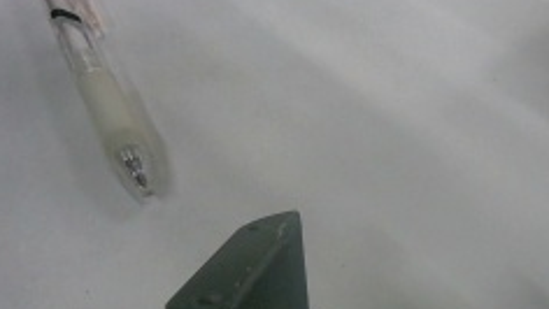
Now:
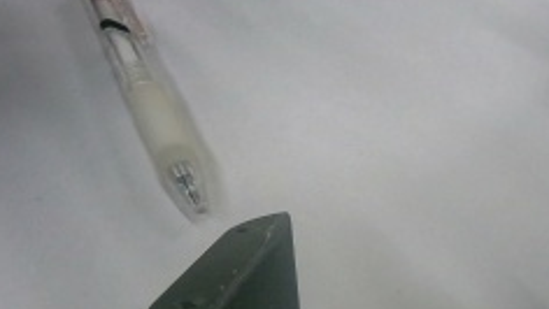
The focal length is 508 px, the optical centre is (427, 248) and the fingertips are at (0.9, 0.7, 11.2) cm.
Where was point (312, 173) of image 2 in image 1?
[262, 154]
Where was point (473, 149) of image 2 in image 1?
[424, 127]
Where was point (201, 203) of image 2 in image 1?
[149, 185]
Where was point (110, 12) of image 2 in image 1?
[62, 3]
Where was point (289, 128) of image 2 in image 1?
[239, 111]
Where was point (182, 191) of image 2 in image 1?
[129, 174]
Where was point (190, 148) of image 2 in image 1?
[139, 131]
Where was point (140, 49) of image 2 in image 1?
[91, 38]
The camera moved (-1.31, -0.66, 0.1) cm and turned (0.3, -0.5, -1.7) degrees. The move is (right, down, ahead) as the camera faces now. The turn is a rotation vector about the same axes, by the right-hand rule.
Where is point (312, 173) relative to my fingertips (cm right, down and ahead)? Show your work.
Match in image 1: (262, 154)
Lens distortion: small
With the camera's turn undone = (262, 154) rotated by (-0.3, 0.5, 1.7) degrees = (270, 152)
Disparity in x = 270 - 312 = -42 px
Pixels from centre = 270 - 427 = -157 px
Depth = (focal length * move right - pixels from centre * move ahead) / disparity = (508 * (-1.31) - (-157) * 0.1) / (-42) = (-665.48 - (-15.7)) / (-42) = -649.78 / (-42) = 15.5 cm
Right of the camera = (x - centre x) * depth / focal length = (312 - 427) * 15.5 / 508 = -3.5 cm
Down from the camera = (y - centre y) * depth / focal length = (173 - 248) * 15.5 / 508 = -2.3 cm
From the fingertips = (right, down, depth) - fingertips = (-3.5, -2.3, 15.5) - (0.9, 0.7, 11.2) = (-4.4, -3.0, 4.3) cm
Between the fingers? no
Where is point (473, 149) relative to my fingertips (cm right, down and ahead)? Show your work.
Match in image 1: (424, 127)
Lens distortion: small
With the camera's turn undone = (424, 127) rotated by (-0.3, 0.5, 1.7) degrees = (432, 130)
Disparity in x = 432 - 473 = -41 px
Pixels from centre = 432 - 427 = 5 px
Depth = (focal length * move right - pixels from centre * move ahead) / disparity = (508 * (-1.31) - 5 * 0.1) / (-41) = (-665.48 - 0.5) / (-41) = -665.98 / (-41) = 16.2 cm
Right of the camera = (x - centre x) * depth / focal length = (473 - 427) * 16.2 / 508 = 1.5 cm
Down from the camera = (y - centre y) * depth / focal length = (149 - 248) * 16.2 / 508 = -3.2 cm
From the fingertips = (right, down, depth) - fingertips = (1.5, -3.2, 16.2) - (0.9, 0.7, 11.2) = (0.6, -3.9, 5.0) cm
Between the fingers? no
